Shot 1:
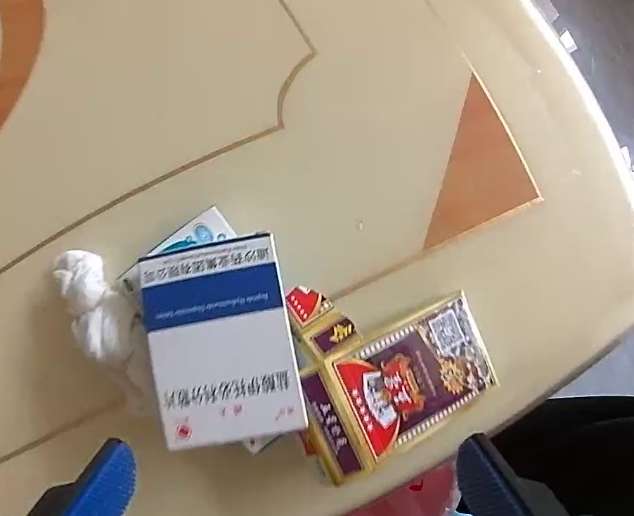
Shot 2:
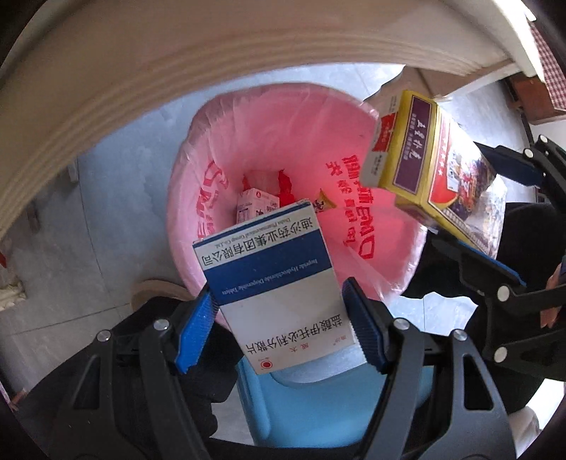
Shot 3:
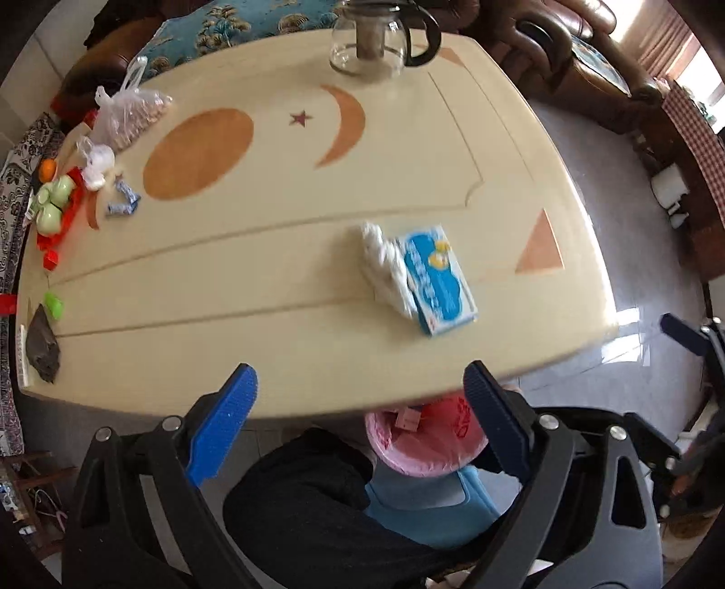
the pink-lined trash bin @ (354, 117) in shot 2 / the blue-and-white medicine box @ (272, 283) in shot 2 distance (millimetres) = 197
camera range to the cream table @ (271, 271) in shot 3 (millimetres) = 308
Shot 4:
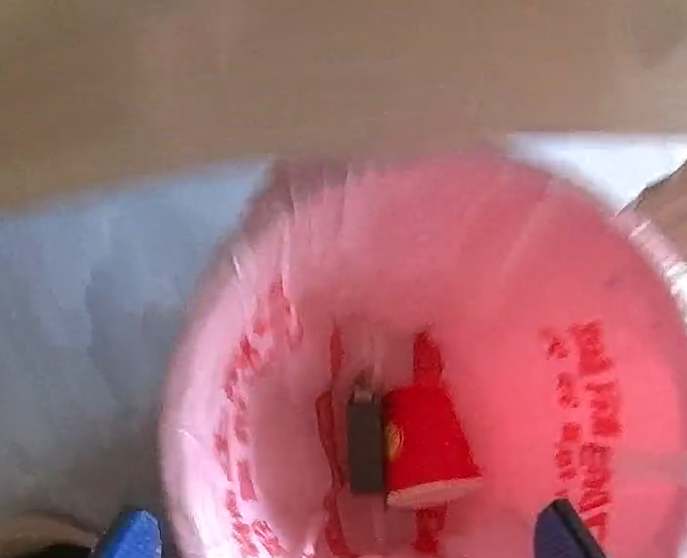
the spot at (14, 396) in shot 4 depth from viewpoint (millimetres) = 221
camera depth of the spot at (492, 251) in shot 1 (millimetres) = 251
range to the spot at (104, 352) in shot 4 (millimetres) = 228
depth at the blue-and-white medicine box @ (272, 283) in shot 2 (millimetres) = 103
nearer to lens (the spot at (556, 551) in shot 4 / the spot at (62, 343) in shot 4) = spot at (556, 551) in shot 4
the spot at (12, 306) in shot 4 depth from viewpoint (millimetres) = 228
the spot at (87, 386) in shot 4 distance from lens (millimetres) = 224
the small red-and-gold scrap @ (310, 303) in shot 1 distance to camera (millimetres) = 209
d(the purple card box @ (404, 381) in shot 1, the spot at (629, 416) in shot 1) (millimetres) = 410
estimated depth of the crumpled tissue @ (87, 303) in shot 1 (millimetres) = 189
